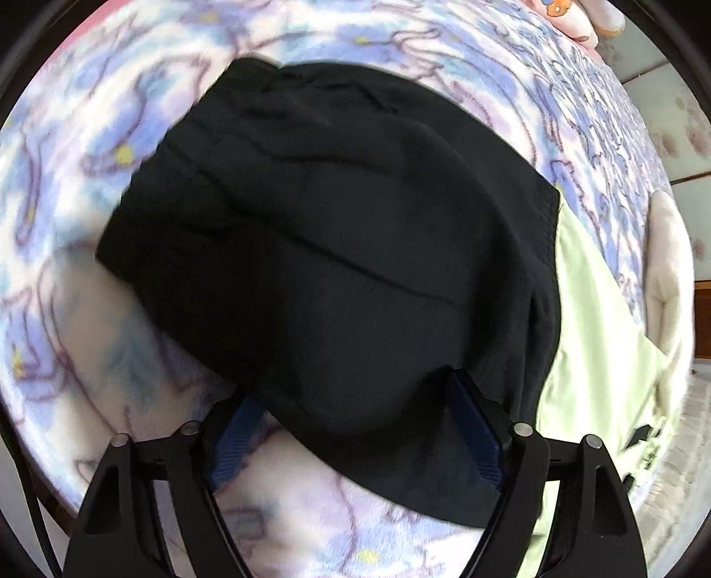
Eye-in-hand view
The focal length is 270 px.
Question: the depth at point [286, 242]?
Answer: ~0.096 m

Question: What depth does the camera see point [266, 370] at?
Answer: ~0.098 m

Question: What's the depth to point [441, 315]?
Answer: ~0.110 m

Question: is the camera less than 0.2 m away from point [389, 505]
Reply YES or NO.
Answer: YES

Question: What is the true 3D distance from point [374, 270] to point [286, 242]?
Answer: ~0.034 m

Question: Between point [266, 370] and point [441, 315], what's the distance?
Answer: ~0.073 m

